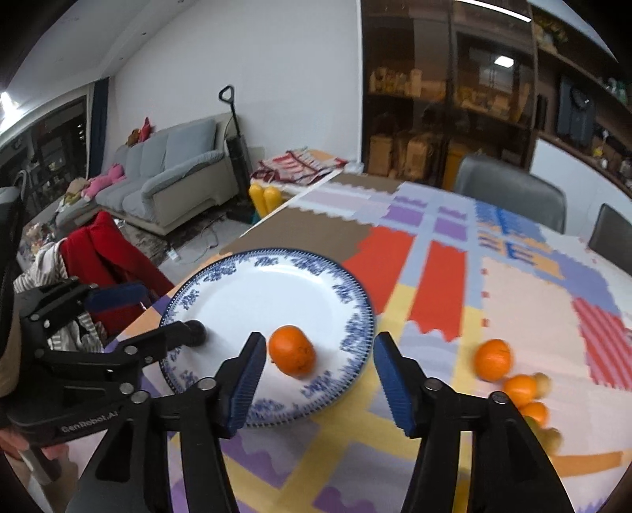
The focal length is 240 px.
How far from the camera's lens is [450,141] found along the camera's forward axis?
90.7cm

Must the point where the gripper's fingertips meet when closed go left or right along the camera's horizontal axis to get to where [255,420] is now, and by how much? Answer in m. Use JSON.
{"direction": "left", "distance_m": 0.048}

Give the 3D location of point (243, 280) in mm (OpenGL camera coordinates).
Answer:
(-90, -10, -279)

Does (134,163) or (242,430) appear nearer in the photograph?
(242,430)

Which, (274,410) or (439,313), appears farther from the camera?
(439,313)

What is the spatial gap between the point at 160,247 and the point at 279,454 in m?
2.032

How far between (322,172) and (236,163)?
0.823 meters

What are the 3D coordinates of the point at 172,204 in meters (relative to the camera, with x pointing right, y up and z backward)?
(-1.060, 0.487, -1.479)

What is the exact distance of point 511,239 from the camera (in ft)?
1.175

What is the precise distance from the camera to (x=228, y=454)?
0.137 m

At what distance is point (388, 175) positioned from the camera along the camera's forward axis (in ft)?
4.070

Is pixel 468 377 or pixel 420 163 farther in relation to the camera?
pixel 420 163

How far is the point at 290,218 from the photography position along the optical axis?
0.406 metres

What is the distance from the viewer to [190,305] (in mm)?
241

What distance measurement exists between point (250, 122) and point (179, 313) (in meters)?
1.922

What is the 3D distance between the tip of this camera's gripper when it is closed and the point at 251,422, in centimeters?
8.9

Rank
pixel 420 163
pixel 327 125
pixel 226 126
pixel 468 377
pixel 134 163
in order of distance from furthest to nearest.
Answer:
pixel 134 163 > pixel 226 126 > pixel 327 125 > pixel 420 163 > pixel 468 377

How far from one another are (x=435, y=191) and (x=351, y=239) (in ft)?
1.027

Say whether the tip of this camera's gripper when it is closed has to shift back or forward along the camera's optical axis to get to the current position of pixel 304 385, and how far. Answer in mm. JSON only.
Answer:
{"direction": "forward", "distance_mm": 47}

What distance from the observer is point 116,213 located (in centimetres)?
191.8

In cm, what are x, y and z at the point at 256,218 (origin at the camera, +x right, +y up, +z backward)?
(-39.4, 33.4, -144.5)

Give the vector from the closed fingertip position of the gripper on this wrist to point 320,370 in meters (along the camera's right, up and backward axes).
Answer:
(-0.001, -0.044, -0.058)

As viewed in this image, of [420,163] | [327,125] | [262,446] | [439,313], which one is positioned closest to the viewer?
[262,446]

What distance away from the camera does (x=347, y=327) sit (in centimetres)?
22.0

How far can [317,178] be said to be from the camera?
47.92 inches

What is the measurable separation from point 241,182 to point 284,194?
2.710 feet

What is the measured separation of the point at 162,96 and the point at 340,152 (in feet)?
7.558
